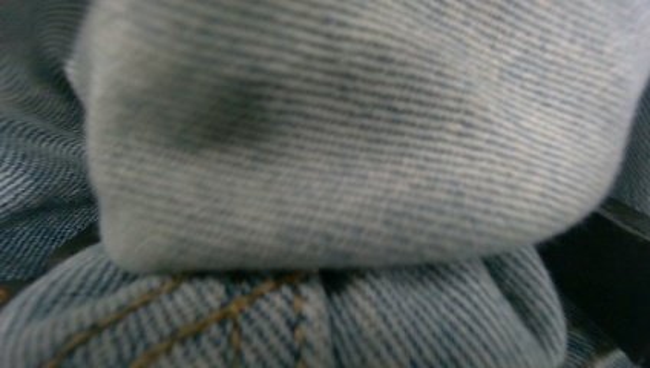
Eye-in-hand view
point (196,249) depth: 0.05 metres.
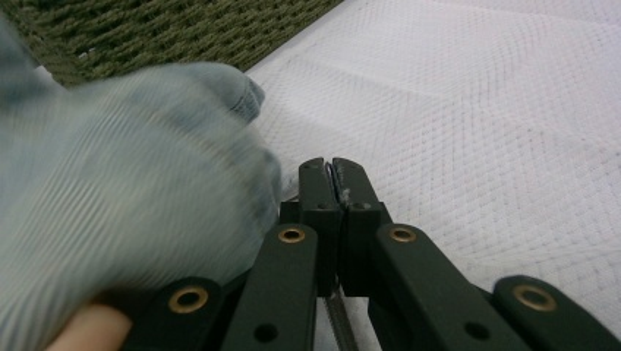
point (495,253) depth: 0.15 metres.
